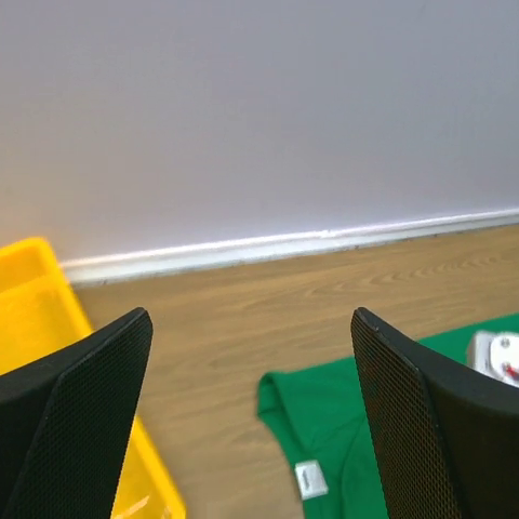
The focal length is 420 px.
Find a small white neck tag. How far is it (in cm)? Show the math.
Pixel: (309, 478)
Endpoints: (298, 482), (324, 475)
Apparent span = sqrt((324 - 298)^2 + (482 - 475)^2) = 27 px
True span ≈ 2.9 cm
Distance = focal length * true span / apparent span = 420 * 2.9 / 27 = 45.1 cm
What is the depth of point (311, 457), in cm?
45.2
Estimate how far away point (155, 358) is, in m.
0.501
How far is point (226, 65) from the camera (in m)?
0.417
